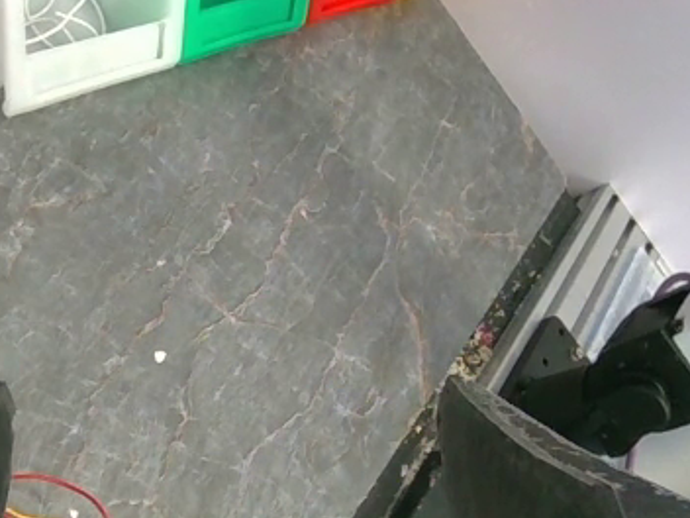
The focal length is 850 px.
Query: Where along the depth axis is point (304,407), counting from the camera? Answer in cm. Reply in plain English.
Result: From where the picture was taken, point (304,407) is about 50.7 centimeters away.
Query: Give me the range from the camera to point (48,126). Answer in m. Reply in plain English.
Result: From the lens, point (48,126) is about 0.453 meters away.
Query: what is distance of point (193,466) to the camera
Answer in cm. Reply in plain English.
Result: Along the camera's viewing axis, point (193,466) is 44.0 centimeters out.
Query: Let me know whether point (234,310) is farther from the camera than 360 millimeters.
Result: yep
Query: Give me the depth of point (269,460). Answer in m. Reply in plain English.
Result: The z-distance from the camera to point (269,460) is 0.475 meters.
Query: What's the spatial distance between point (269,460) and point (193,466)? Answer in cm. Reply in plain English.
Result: The distance separating point (269,460) and point (193,466) is roughly 5.2 centimeters.
